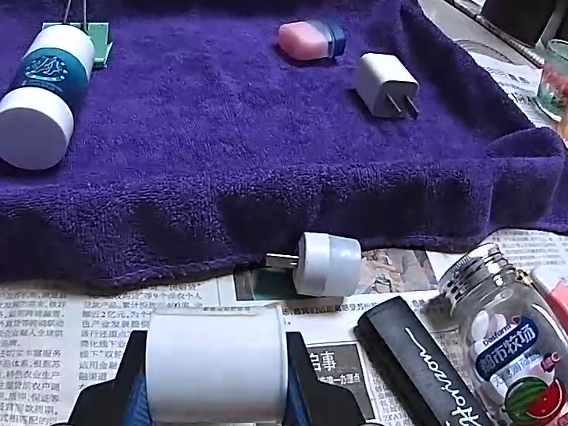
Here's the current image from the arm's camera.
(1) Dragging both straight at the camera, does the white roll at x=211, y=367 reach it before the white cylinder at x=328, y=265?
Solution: Yes
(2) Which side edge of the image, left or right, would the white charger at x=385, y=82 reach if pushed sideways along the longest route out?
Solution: Left
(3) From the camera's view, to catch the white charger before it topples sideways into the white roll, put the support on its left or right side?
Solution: Left
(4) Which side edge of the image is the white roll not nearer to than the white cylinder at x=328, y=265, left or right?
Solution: Right
